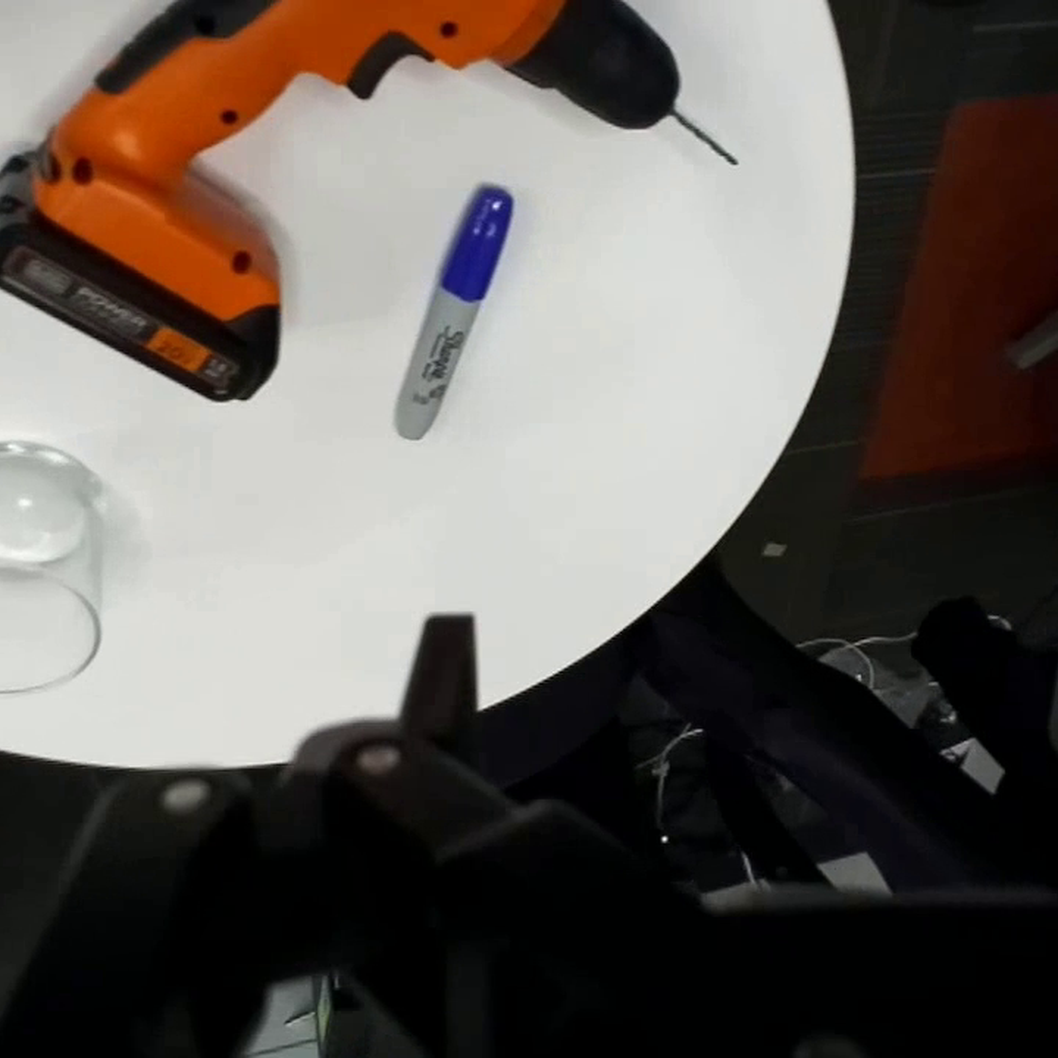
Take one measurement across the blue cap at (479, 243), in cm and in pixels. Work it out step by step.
Physical size ≈ 5.1 cm
Endpoints: (460, 297), (499, 188)
Size in pixels = √((499 - 460)² + (297 - 188)²) = 116 px
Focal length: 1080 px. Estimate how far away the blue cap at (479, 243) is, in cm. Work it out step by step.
Distance from the camera = focal length · physical size / size in pixels = 1080 · 5.1 / 116 = 47.5 cm
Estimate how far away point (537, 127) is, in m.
0.47
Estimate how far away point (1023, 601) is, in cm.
221.7
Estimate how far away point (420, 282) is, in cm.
50.2
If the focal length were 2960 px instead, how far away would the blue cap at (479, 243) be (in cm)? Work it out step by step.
Distance from the camera = focal length · physical size / size in pixels = 2960 · 5.1 / 116 = 130.1 cm
